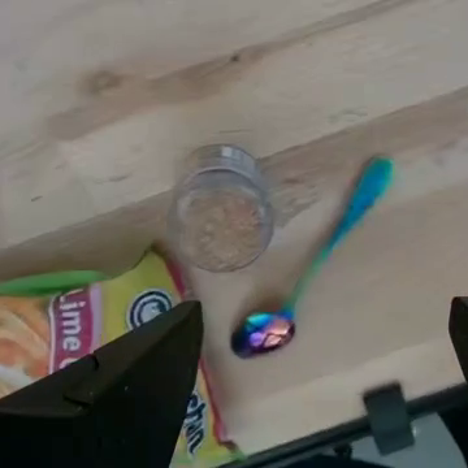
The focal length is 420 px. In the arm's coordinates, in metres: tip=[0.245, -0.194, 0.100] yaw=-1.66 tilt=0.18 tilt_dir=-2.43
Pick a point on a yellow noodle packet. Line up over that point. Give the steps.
Yellow noodle packet: at (60, 345)
Going straight down, the gripper lands at: (277, 178)
Error right in the picture ≈ -0.102 m
Error up in the picture ≈ -0.058 m
Picture right, in the arm's axes = (cos(yaw), sin(yaw)) = (cos(-1.66), sin(-1.66)) = (-0.089, -0.996)
Picture up, in the arm's axes = (-sin(yaw), cos(yaw)) = (0.996, -0.089)
Move = error right × picture right + error up × picture up = -0.102 × (-0.089, -0.996) + (-0.058) × (0.996, -0.089) = (-0.049, 0.107) m
Target = tip + move = (0.245, -0.194) + (-0.049, 0.107) = (0.196, -0.087) m
Length of the move = √((-0.049)² + 0.107²) = 0.118 m
Lined up already (within 0.02 m)? 0.118 ≥ 0.02, so no
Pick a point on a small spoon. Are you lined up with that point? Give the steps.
Small spoon: at (354, 211)
Going straight down, the gripper lands at: (277, 178)
Error right in the picture ≈ 0.038 m
Error up in the picture ≈ -0.019 m
Picture right, in the arm's axes = (cos(yaw), sin(yaw)) = (cos(-1.66), sin(-1.66)) = (-0.089, -0.996)
Picture up, in the arm's axes = (-sin(yaw), cos(yaw)) = (0.996, -0.089)
Move = error right × picture right + error up × picture up = 0.038 × (-0.089, -0.996) + (-0.019) × (0.996, -0.089) = (-0.022, -0.036) m
Target = tip + move = (0.245, -0.194) + (-0.022, -0.036) = (0.223, -0.230) m
Length of the move = √((-0.022)² + (-0.036)²) = 0.042 m
Lined up (within 0.02 m)? 0.042 ≥ 0.02, so no
